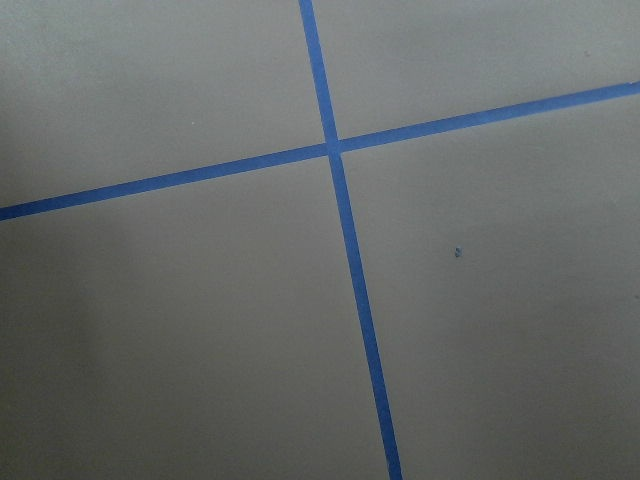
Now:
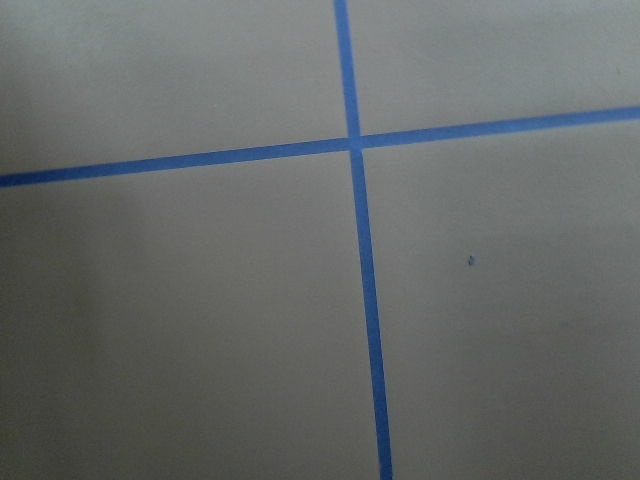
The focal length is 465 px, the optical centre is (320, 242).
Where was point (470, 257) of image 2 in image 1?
[456, 249]
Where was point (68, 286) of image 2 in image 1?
[63, 314]
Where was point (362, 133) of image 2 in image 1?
[339, 137]
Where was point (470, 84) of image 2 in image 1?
[441, 79]
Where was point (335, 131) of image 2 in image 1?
[312, 138]
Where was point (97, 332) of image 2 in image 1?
[96, 357]
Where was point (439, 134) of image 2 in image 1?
[415, 131]
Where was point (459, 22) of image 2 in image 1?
[425, 19]
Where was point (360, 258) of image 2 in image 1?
[349, 260]
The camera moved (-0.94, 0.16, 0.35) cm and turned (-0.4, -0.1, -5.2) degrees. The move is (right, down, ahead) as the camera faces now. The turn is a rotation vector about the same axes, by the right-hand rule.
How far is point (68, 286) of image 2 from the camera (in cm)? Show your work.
Same point in image 1: (63, 314)
Lens distortion: small
With the camera's turn undone = (63, 314) rotated by (0.4, 0.1, 5.2) degrees = (59, 287)
Disparity in x = 59 - 68 = -9 px, too small to triangulate
Depth ≈ 37.3 cm
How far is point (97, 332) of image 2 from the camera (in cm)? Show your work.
Same point in image 1: (96, 357)
Lens distortion: small
With the camera's turn undone = (96, 357) rotated by (0.4, 0.1, 5.2) degrees = (88, 333)
Disparity in x = 88 - 97 = -9 px, too small to triangulate
Depth ≈ 37.2 cm
